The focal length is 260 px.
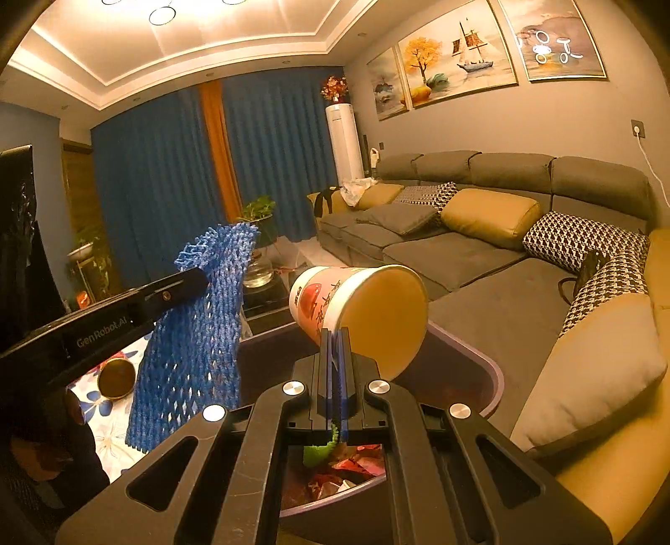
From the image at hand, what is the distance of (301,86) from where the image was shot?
2719 millimetres

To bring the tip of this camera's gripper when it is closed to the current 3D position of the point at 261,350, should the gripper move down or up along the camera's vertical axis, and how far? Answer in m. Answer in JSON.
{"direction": "down", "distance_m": 0.055}

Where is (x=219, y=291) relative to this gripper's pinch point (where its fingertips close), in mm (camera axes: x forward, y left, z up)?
(22, 73, 26)

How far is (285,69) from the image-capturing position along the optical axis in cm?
256.4

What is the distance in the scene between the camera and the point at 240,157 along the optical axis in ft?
9.187

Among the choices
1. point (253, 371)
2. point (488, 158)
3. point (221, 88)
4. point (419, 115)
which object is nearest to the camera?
point (253, 371)

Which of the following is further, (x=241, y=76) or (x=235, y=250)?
(x=241, y=76)

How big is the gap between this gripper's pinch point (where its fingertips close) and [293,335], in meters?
0.189

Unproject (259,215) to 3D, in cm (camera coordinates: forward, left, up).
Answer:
(134.1, 39.7, 31.8)

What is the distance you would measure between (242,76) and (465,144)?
108.17 inches

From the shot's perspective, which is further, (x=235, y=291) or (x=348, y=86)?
(x=348, y=86)

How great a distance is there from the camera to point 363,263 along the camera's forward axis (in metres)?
1.789

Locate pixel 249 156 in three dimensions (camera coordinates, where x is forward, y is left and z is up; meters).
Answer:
(2.839, 1.032, 1.446)

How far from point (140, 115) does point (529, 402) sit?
12.957ft

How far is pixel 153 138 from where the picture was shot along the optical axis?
2.287m

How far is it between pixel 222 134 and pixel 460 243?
2877 mm

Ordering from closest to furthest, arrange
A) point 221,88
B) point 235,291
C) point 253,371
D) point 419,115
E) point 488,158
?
point 235,291 → point 253,371 → point 488,158 → point 419,115 → point 221,88

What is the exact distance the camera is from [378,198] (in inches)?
85.78

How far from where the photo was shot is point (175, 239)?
9.178 feet

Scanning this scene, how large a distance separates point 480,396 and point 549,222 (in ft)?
3.830

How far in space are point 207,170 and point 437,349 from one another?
127.76 inches

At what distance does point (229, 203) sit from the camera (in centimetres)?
292.8

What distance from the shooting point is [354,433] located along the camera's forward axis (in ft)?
0.222

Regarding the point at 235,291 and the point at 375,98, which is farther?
the point at 375,98

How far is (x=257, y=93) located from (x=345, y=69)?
4.148 ft

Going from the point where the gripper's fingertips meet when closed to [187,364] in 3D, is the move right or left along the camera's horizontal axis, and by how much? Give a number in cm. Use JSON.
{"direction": "left", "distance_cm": 8.3}

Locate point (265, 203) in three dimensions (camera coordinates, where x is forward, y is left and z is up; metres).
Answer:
(1.357, 0.374, 0.389)
